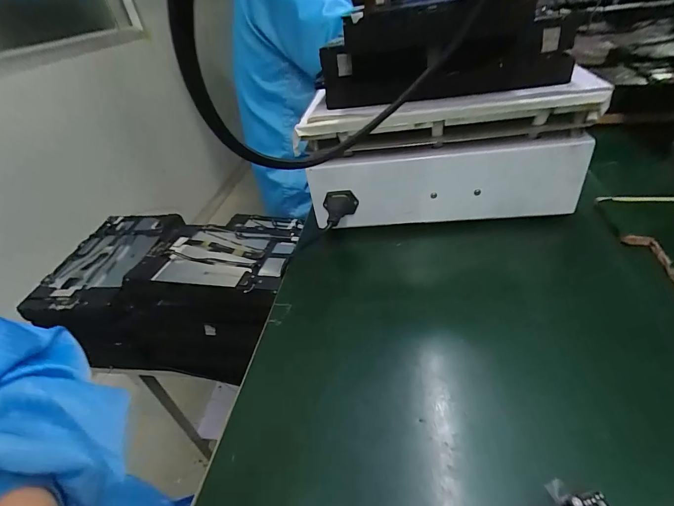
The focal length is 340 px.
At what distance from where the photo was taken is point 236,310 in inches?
18.30

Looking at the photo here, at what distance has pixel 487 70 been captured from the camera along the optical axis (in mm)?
330

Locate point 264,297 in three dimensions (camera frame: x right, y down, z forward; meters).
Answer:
(-0.093, 0.057, 0.443)

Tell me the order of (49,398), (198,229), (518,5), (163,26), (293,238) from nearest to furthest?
(49,398) < (518,5) < (293,238) < (198,229) < (163,26)

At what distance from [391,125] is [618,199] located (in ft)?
0.92

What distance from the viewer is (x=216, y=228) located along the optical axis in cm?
59.3

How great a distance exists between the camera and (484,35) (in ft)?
0.94

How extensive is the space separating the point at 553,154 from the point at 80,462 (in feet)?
1.49

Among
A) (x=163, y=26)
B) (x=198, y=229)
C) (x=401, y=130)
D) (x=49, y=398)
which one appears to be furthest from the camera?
(x=163, y=26)

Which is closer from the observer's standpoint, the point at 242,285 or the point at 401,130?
the point at 401,130

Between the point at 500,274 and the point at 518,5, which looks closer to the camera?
the point at 518,5

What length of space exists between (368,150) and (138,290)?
1.225ft

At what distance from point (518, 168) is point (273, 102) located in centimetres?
69.0

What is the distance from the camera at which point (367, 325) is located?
481 mm

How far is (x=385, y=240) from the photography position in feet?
1.46

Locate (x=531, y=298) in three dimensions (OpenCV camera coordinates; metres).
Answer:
(0.234, 0.055, 0.414)

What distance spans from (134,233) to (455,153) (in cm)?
59.3

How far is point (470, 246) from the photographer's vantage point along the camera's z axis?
0.43m

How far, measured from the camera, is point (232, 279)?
1.548 feet

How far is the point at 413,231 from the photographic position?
434 mm

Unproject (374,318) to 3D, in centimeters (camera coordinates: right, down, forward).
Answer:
(5.2, 9.2, 47.9)

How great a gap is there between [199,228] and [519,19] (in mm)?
520
